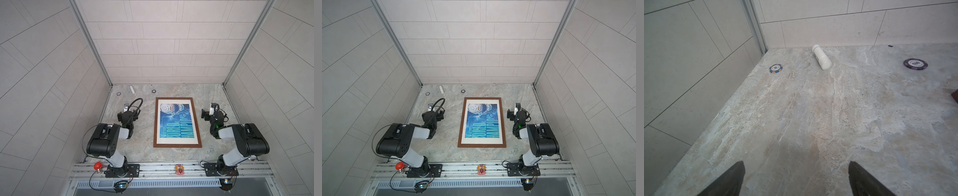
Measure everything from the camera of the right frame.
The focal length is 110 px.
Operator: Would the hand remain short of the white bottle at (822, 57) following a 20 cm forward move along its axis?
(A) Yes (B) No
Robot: (A)
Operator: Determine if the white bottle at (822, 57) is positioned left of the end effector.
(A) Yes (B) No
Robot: (B)
